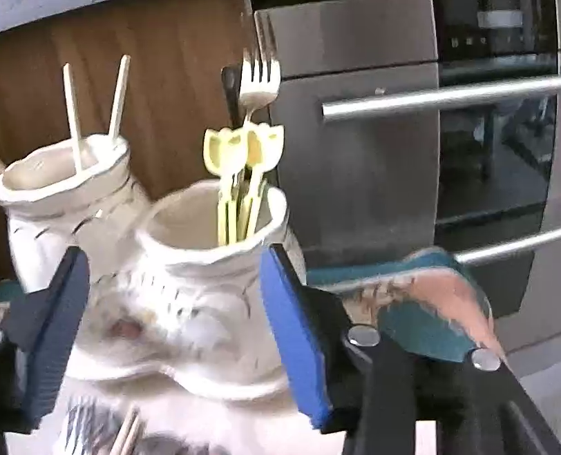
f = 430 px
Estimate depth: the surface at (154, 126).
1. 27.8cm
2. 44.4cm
2.
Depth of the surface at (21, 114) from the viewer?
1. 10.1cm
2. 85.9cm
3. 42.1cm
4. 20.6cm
3.
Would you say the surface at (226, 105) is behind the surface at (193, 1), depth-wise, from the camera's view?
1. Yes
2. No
1.
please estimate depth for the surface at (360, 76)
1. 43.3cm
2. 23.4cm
1.
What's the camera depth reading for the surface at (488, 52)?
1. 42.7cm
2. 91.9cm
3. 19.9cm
1.
